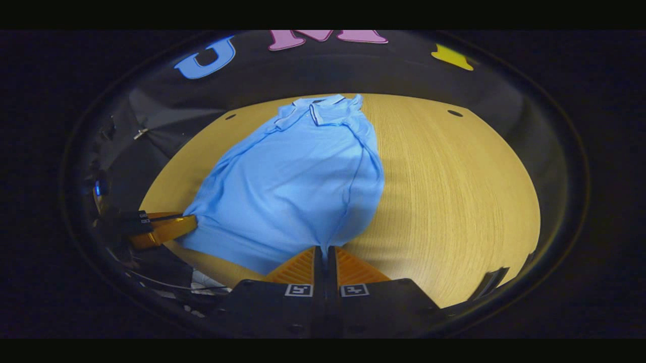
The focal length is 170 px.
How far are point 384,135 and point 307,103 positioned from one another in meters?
0.310

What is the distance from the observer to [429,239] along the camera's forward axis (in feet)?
0.532

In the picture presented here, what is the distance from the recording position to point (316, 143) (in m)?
0.319

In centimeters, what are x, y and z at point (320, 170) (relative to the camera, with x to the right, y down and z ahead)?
(-0.6, -2.8, 26.1)

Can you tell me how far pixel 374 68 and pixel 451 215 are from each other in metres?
0.596

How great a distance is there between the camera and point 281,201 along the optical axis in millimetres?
219

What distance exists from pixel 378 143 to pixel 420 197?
152 mm

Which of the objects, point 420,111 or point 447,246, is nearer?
point 447,246

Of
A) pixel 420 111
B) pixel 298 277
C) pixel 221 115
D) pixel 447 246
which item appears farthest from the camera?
pixel 221 115

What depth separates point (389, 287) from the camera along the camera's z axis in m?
0.065

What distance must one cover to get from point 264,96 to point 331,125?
0.520 metres

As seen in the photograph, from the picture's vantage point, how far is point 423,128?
1.045ft

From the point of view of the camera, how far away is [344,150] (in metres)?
0.288

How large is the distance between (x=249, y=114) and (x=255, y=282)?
0.706 m

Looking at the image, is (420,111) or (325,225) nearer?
(325,225)

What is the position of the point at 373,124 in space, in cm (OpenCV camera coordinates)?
(11.9, -16.8, 34.9)

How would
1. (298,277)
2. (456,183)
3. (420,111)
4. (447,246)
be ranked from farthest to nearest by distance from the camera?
(420,111), (456,183), (447,246), (298,277)

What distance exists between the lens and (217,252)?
0.545 ft

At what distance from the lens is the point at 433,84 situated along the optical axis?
1.328 feet

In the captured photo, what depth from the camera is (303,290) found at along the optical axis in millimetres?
66

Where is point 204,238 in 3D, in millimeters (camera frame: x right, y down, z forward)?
(-180, 91, 179)

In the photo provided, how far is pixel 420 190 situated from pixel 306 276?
8.20 inches

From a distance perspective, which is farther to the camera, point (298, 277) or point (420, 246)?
point (420, 246)
